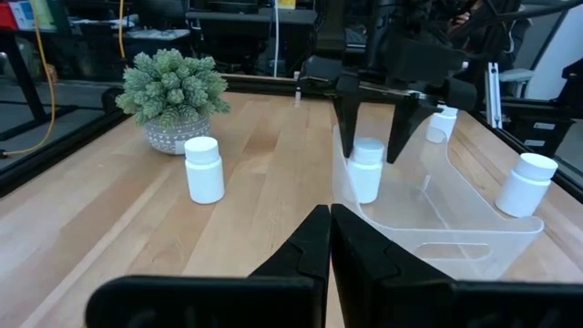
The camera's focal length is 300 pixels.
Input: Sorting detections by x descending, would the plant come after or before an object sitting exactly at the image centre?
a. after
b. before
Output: a
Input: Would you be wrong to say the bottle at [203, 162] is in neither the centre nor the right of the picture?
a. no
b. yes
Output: a
